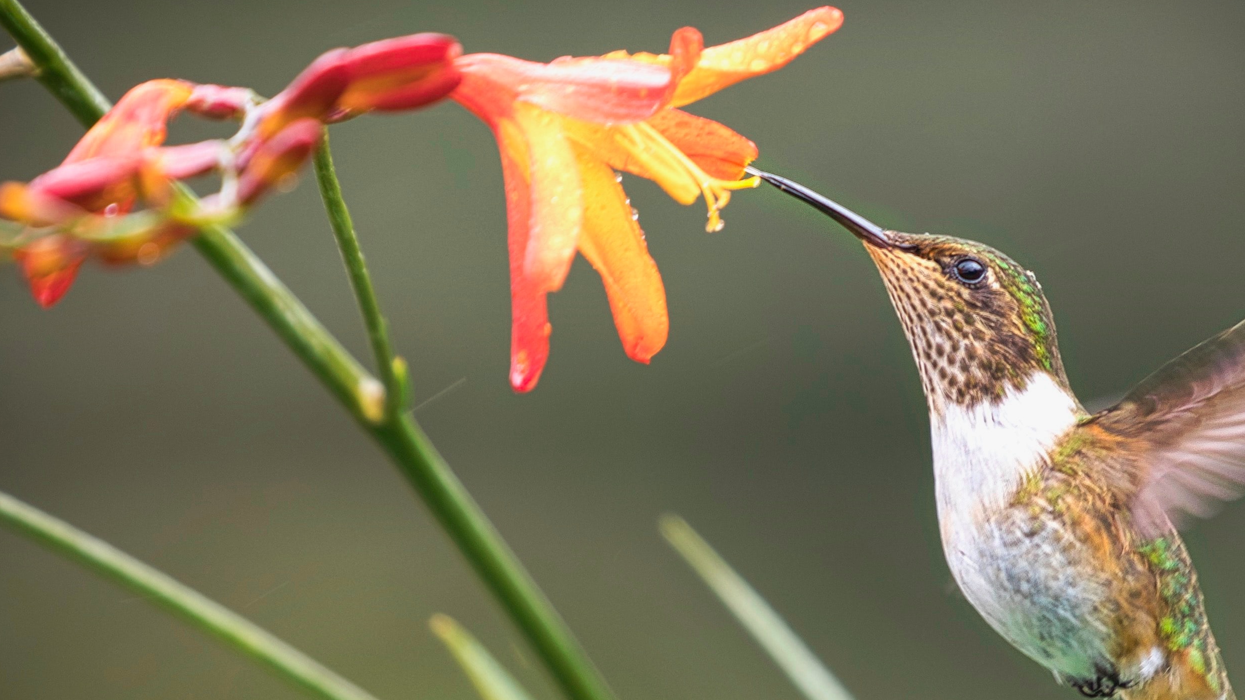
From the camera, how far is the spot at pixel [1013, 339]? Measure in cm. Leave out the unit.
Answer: 17.4
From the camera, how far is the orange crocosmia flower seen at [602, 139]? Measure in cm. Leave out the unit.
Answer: 14.0
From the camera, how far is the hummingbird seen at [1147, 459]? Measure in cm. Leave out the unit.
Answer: 17.0
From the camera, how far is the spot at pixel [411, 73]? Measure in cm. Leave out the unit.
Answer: 11.5
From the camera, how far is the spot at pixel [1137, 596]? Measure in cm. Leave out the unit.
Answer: 17.8
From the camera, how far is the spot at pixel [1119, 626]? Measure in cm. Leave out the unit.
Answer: 17.5
